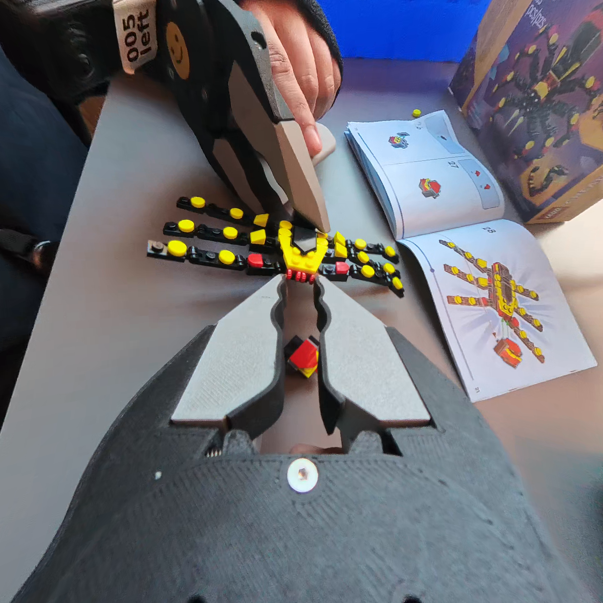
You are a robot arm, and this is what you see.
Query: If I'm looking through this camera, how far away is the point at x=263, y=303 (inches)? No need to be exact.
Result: 4 in
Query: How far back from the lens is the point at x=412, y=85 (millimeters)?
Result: 292 mm
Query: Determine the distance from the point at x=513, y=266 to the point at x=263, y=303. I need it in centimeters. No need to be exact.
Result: 20 cm
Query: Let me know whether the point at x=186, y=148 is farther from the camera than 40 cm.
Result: no
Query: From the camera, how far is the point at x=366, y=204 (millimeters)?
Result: 225 mm
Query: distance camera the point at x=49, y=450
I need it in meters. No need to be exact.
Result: 0.14 m
